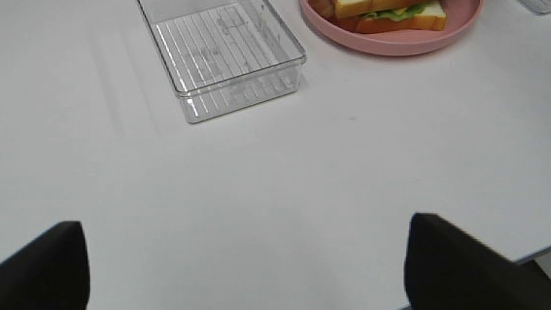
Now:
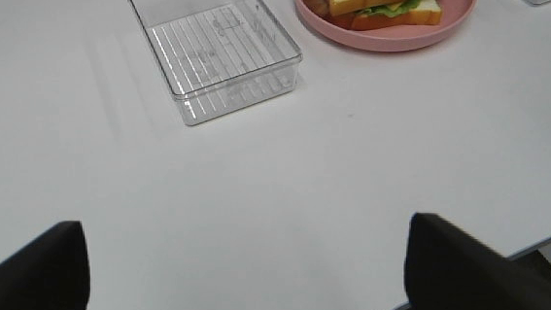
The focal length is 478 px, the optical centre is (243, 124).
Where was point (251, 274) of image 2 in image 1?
[249, 274]
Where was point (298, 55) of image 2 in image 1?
[302, 57]
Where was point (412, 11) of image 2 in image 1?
[417, 16]
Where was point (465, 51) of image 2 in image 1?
[469, 57]
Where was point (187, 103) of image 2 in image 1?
[189, 101]
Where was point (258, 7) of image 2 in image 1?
[263, 7]
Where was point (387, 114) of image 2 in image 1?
[389, 118]
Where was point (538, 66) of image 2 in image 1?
[542, 75]
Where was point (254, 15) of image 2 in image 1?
[259, 14]
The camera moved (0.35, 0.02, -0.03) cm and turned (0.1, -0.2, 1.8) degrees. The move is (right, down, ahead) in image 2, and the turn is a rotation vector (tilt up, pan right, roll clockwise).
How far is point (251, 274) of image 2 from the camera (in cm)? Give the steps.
Same point in image 1: (249, 274)
Lens distortion: small
With the camera's turn undone = (249, 274) rotated by (-0.1, 0.2, -1.8) degrees = (255, 275)
Parallax in x = 255 - 251 = 4 px, too small to triangulate
Estimated depth ≈ 37.2 cm
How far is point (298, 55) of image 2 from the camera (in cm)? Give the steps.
Same point in image 1: (302, 57)
Lens distortion: small
With the camera's turn undone = (302, 57) rotated by (-0.1, 0.2, -1.8) degrees = (302, 56)
Parallax in x = 302 - 298 = 4 px, too small to triangulate
Estimated depth ≈ 46.4 cm
